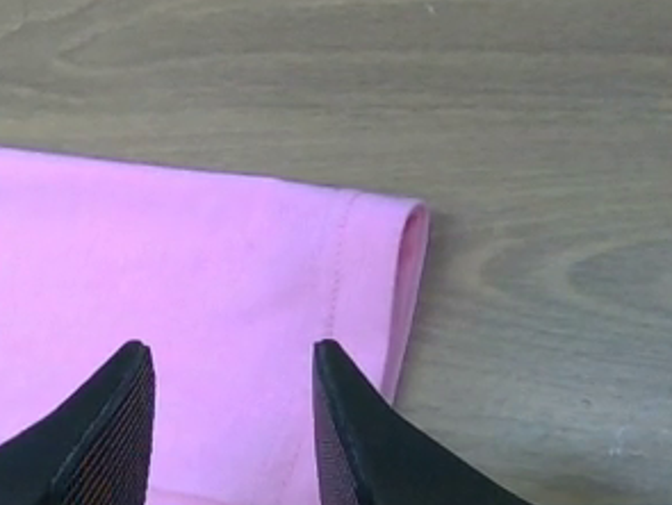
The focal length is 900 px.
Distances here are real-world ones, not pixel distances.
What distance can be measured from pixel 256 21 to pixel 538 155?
9.5 cm

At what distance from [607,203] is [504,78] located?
45mm

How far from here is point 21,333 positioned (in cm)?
26.1

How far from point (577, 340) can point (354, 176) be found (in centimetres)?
7.4

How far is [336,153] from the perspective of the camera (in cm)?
25.6

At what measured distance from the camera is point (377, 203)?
0.235 m

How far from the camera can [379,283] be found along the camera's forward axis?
0.235m

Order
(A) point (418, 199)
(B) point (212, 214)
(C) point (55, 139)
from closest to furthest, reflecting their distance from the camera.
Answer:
(A) point (418, 199), (B) point (212, 214), (C) point (55, 139)

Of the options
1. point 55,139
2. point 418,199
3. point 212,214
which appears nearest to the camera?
point 418,199

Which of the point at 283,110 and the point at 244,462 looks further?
the point at 283,110

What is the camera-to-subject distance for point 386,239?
9.09 inches

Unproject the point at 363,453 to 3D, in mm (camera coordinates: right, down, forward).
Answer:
(3, 21, 97)

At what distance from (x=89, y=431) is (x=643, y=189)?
6.82 inches

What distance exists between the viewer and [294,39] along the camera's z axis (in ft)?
0.879

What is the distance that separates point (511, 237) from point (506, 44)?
56 millimetres

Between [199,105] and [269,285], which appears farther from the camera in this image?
[199,105]

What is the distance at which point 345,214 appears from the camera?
23.7cm

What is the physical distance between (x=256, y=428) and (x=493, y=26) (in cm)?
12.9

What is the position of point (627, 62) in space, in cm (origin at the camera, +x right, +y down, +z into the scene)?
(7.6, -5.0, 24.3)

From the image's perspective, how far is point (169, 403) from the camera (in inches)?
9.66

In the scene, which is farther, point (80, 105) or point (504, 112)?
point (80, 105)

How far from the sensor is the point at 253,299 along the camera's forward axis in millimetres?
245

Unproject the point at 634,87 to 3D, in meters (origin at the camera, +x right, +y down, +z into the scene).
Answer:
(0.077, -0.043, 0.241)
